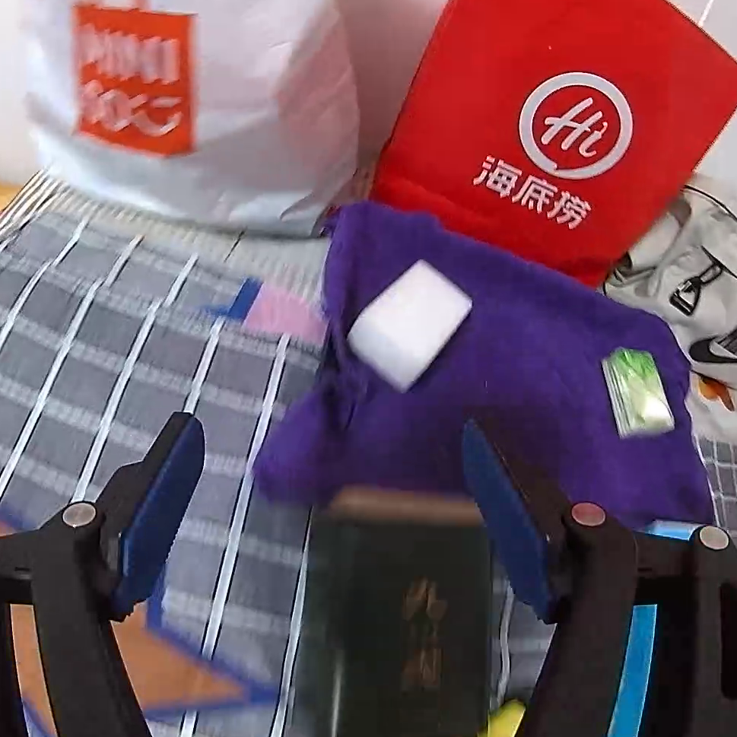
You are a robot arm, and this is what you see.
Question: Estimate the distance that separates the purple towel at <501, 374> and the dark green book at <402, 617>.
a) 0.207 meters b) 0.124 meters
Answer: a) 0.207 meters

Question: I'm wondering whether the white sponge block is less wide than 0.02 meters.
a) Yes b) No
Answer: b) No

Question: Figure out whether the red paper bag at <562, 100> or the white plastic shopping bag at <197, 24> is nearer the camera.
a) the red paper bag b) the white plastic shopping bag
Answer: b) the white plastic shopping bag

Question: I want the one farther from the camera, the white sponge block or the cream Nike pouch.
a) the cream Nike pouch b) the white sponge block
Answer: a) the cream Nike pouch

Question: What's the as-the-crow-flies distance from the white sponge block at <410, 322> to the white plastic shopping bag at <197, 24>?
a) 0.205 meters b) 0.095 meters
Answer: a) 0.205 meters

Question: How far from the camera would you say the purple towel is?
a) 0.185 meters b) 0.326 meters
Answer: b) 0.326 meters

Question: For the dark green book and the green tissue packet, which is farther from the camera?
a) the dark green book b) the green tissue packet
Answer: b) the green tissue packet

